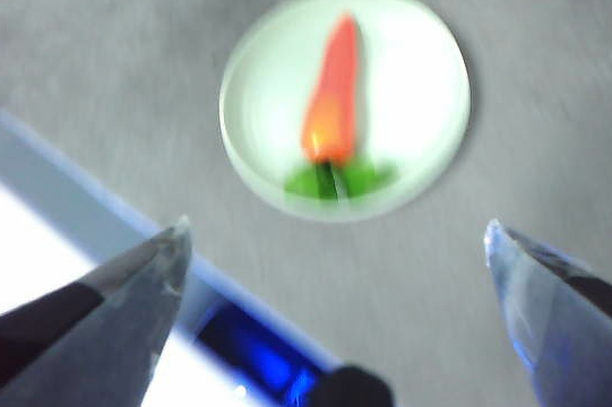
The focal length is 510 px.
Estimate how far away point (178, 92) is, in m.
0.453
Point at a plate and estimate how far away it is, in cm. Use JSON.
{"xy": [423, 94], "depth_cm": 41.0}
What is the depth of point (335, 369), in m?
0.351
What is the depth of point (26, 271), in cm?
41.7
